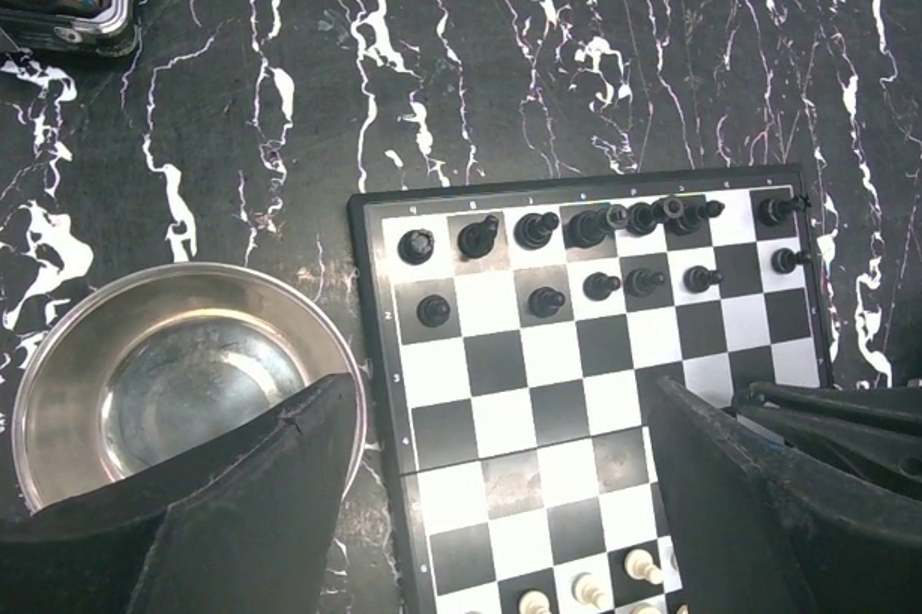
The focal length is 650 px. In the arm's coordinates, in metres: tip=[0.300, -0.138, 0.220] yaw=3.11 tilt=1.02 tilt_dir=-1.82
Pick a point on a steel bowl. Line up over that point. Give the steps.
Steel bowl: at (161, 376)
Spot straight below the gripper: (383, 384)
Gap right in the image ~ -0.102 m
Gap up in the image ~ 0.003 m
Image right, in the arm's axes = (cos(yaw), sin(yaw)) = (cos(3.11), sin(3.11)) = (-1.000, 0.032)
Image up, in the arm's axes = (-sin(yaw), cos(yaw)) = (-0.032, -1.000)
Move = gap right * image right + gap up * image up = -0.102 * (-1.000, 0.032) + 0.003 * (-0.032, -1.000) = (0.102, -0.006) m
Goal = tip + move = (0.300, -0.138) + (0.102, -0.006) = (0.402, -0.144) m
Distance to move = sqrt(0.102**2 + (-0.006)**2) = 0.102 m
Lined up already (within 0.02 m)? 0.102 >= 0.02, so no
